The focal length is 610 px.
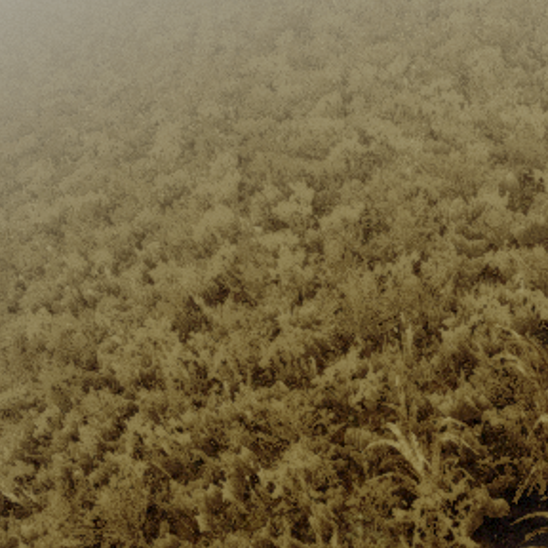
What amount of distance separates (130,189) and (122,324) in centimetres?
344

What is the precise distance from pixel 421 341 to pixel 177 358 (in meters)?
2.72

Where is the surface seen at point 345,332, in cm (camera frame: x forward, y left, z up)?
(665, -74, -63)

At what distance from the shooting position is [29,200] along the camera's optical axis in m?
12.2

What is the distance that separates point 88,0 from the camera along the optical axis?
1050 inches

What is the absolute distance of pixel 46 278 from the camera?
9.28m

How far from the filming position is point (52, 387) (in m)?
7.34

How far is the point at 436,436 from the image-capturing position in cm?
440

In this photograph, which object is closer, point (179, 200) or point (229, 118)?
point (179, 200)

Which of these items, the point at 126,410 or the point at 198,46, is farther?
the point at 198,46

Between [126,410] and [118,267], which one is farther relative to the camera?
[118,267]

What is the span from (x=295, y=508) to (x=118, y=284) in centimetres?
438

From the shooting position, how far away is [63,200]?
10.8 meters

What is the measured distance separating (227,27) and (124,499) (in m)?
14.9

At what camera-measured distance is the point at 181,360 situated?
277 inches

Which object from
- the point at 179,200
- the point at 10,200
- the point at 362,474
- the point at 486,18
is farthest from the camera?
the point at 10,200

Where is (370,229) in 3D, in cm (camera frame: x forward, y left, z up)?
(819, -124, 60)

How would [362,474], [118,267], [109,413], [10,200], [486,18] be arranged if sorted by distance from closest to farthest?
[362,474], [109,413], [118,267], [486,18], [10,200]

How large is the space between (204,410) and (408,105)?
5871mm

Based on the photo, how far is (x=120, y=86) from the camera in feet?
50.0

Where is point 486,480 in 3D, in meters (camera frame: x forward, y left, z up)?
(5.06, -1.70, -1.68)

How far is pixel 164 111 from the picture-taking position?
13.0 metres

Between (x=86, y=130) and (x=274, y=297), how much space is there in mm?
9262
